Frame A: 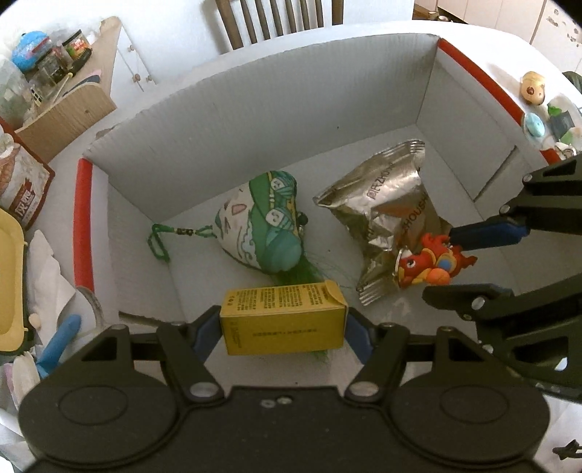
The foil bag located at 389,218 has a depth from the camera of 6.3 inches.
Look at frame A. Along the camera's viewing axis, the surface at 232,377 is 7.1 inches out.
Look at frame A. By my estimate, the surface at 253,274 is 8.0 inches from the camera.
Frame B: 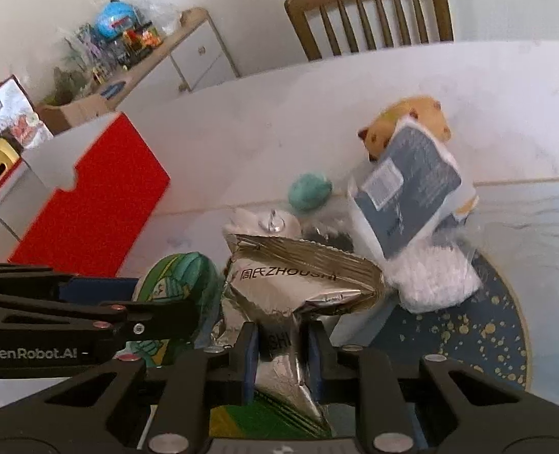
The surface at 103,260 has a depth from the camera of 14.2 inches.
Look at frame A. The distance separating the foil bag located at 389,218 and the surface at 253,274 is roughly 4.2 inches.
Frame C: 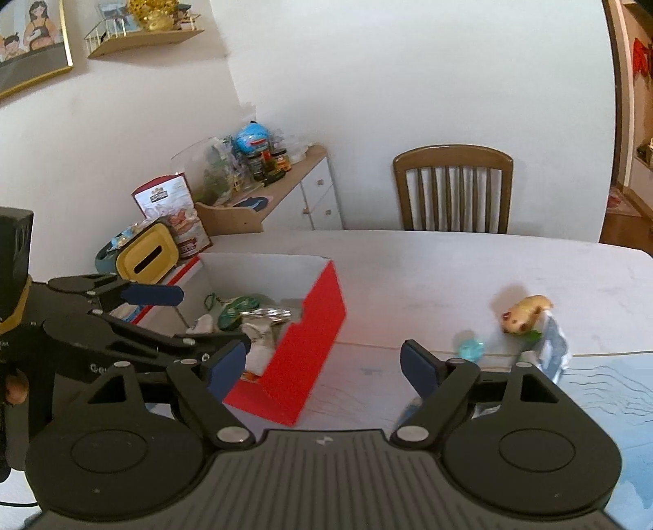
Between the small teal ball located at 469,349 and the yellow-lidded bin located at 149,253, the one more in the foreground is the small teal ball.
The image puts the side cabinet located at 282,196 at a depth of 36.2 inches.
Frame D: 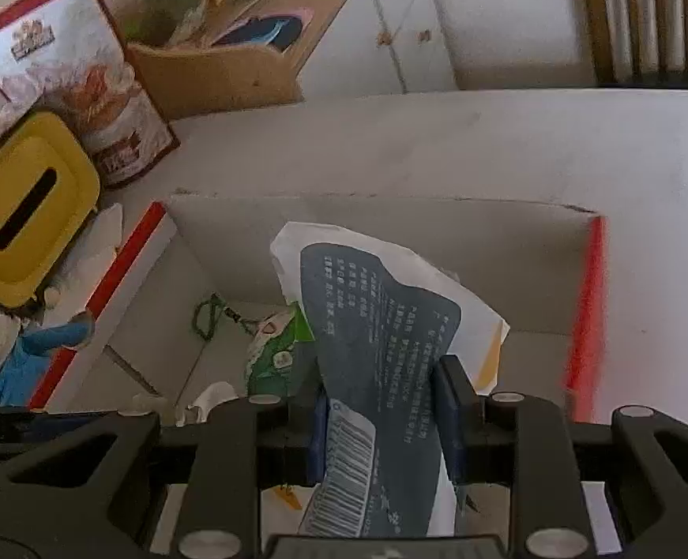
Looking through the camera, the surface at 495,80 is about 47.5 inches away.
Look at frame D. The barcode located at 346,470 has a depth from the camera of 4.8 inches.
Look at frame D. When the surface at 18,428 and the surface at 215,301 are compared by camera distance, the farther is the surface at 215,301.
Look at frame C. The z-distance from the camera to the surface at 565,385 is 10.9 inches.
